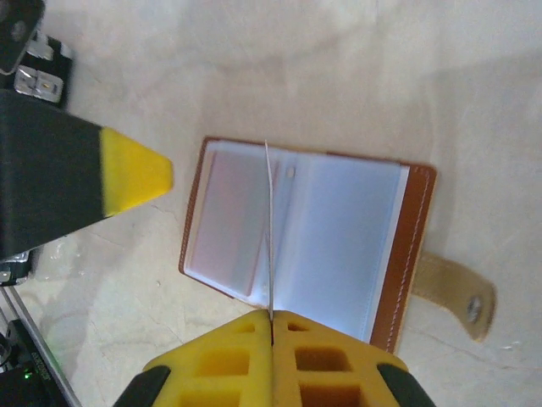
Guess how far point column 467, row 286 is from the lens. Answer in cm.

Point column 467, row 286 is at a depth of 14.4cm.

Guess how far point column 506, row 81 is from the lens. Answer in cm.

Point column 506, row 81 is at a depth of 14.2cm.

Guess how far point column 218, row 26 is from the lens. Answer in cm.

Point column 218, row 26 is at a depth of 24.7cm.

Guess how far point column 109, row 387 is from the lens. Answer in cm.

Point column 109, row 387 is at a depth of 30.7cm.

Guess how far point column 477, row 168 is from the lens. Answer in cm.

Point column 477, row 168 is at a depth of 14.6cm.

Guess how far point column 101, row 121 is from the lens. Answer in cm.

Point column 101, row 121 is at a depth of 34.1cm.

